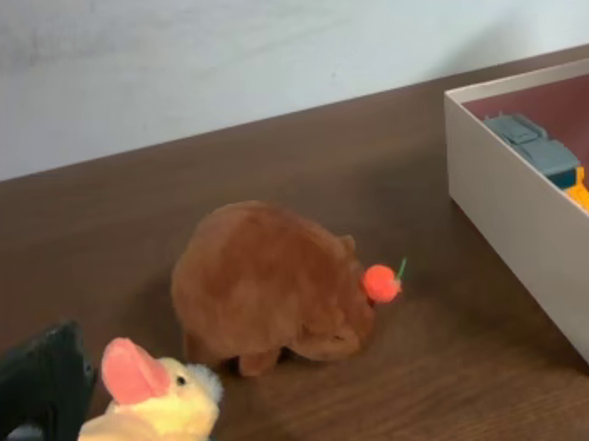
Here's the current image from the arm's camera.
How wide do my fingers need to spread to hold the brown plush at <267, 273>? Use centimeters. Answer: Just about 10.4 centimeters.
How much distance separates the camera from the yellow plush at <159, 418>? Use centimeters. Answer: Roughly 24.1 centimeters.
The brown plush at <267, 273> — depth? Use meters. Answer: Its depth is about 0.283 meters.
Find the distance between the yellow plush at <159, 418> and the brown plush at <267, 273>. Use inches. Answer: Roughly 3.2 inches in a straight line.
